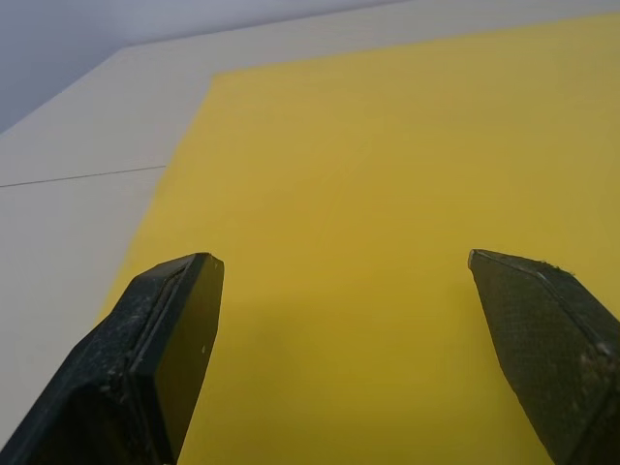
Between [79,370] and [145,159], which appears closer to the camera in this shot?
[79,370]

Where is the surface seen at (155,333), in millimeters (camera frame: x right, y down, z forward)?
(-25, 16, 61)

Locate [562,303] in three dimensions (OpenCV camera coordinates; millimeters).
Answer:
(43, 12, 65)

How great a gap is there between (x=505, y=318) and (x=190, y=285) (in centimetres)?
6.7

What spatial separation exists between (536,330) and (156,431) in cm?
6.9

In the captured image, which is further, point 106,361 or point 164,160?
point 164,160

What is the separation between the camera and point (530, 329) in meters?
0.072

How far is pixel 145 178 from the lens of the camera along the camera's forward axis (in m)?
0.219

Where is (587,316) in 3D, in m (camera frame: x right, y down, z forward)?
(0.045, 0.013, 0.062)

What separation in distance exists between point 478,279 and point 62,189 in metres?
0.241

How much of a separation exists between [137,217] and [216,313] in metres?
0.119

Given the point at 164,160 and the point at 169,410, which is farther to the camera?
the point at 164,160

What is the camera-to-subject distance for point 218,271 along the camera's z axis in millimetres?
97

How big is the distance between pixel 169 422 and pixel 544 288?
0.070 metres

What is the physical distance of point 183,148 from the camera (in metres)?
0.239

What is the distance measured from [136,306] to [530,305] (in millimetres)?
73

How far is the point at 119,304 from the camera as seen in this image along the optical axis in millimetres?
67

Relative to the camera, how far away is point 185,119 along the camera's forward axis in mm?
276

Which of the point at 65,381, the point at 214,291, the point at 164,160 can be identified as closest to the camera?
the point at 65,381

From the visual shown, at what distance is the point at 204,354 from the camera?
0.083 meters

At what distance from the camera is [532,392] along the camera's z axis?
0.235 feet

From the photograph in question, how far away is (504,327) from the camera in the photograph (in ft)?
0.272

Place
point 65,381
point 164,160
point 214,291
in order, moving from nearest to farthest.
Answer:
1. point 65,381
2. point 214,291
3. point 164,160
